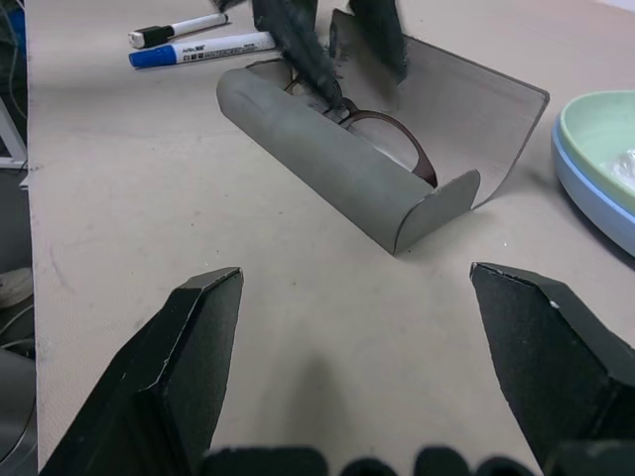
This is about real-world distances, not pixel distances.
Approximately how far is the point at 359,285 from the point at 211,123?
0.148 metres

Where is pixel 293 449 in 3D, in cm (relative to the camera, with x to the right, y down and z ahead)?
(-0.2, 2.6, 4.9)

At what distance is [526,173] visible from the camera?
223 mm

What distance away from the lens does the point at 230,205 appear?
18.7 centimetres

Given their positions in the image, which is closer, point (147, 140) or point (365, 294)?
point (365, 294)

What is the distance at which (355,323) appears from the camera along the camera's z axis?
14.3 centimetres

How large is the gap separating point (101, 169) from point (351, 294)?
0.476 feet

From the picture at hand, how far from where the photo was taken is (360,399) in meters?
0.123

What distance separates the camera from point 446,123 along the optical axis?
21.6cm

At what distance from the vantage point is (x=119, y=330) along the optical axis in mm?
136

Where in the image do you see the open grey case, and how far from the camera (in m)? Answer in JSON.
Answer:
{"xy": [337, 165], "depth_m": 0.179}

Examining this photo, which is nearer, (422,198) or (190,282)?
(190,282)

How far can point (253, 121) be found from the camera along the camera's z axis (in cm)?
21.8

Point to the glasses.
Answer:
[382, 138]

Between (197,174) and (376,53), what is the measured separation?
0.400 ft

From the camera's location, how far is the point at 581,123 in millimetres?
231

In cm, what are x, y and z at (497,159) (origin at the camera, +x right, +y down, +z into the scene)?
(9.7, -4.2, 20.2)

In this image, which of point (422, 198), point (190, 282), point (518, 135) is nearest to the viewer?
point (190, 282)

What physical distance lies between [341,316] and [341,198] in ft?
0.192
